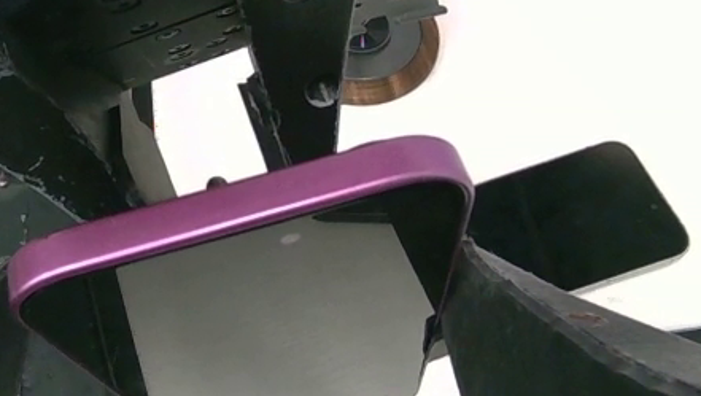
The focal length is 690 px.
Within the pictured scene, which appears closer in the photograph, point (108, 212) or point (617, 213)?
point (108, 212)

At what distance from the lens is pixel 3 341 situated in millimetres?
103

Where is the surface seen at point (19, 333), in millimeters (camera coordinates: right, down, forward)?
(-56, 23, 109)

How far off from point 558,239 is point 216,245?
30.6cm

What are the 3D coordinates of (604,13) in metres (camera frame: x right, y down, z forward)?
(0.154, -0.114, 0.447)

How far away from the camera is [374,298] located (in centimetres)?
13.0

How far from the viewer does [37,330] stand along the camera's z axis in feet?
0.348

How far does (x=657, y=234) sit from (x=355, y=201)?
1.047 feet

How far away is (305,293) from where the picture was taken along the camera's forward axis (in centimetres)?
12.0

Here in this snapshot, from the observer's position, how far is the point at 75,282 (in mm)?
97

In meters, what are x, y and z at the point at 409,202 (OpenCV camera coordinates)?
(0.008, 0.001, 0.102)

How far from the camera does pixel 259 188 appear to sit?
9.8 cm

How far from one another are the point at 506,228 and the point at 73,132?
290mm

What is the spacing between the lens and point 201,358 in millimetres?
135

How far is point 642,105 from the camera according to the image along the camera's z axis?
418mm

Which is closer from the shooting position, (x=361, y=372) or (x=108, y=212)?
(x=108, y=212)

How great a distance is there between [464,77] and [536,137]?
5.6 centimetres

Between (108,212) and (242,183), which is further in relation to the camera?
(108,212)

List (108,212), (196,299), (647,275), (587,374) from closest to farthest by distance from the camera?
(587,374) → (196,299) → (108,212) → (647,275)

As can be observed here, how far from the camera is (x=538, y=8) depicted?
1.477ft

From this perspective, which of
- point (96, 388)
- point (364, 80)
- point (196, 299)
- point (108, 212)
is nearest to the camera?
point (196, 299)

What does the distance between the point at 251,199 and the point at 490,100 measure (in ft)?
1.125

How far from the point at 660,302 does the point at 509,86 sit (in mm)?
143
